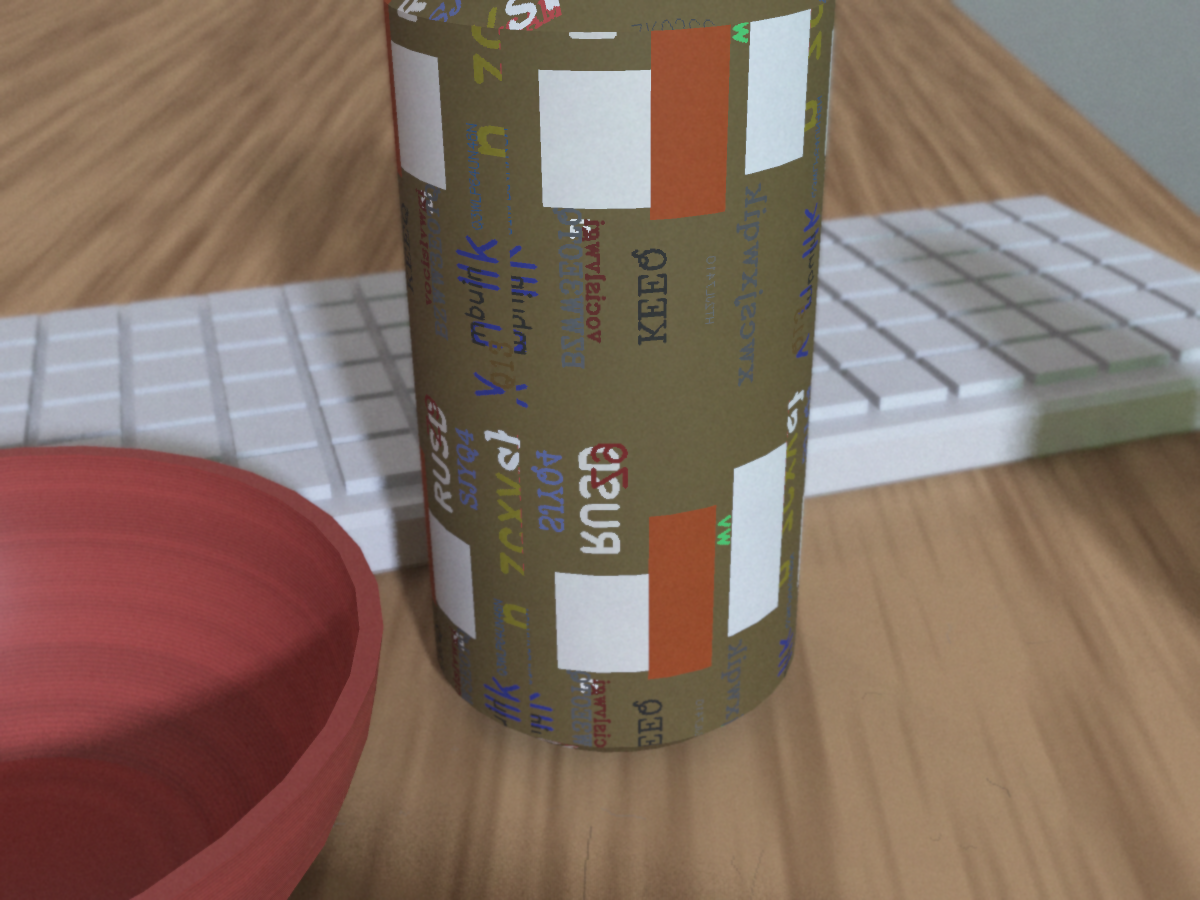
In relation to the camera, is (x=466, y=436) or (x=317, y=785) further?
(x=466, y=436)

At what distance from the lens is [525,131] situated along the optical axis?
0.171 meters

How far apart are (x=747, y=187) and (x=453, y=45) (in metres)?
0.041

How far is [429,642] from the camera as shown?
0.249m

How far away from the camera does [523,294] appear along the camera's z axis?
0.596 feet

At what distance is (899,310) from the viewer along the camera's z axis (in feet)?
1.116

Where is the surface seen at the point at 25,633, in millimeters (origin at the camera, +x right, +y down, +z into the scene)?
(-91, 29, 221)

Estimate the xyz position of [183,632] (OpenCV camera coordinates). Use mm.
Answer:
(-65, 28, 217)

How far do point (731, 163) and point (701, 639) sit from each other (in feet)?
0.236

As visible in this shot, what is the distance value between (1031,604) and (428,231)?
0.449ft

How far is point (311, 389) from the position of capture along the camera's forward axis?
1.021 feet

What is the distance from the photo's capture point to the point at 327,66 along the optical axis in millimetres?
669

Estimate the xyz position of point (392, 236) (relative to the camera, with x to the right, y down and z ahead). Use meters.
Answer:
(-0.067, -0.068, 0.446)

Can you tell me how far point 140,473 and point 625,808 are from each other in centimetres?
9.1

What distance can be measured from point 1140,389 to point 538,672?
0.551ft

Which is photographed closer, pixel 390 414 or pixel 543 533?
pixel 543 533

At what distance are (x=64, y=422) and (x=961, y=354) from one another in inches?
7.74

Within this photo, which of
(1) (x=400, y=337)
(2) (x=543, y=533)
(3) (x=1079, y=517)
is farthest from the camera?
(1) (x=400, y=337)

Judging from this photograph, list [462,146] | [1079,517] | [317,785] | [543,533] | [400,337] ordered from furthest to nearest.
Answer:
1. [400,337]
2. [1079,517]
3. [543,533]
4. [462,146]
5. [317,785]

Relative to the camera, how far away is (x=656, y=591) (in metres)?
0.201

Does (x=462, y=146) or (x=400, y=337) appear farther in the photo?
(x=400, y=337)

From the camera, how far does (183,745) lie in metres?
0.211

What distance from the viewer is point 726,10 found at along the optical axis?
0.550 feet
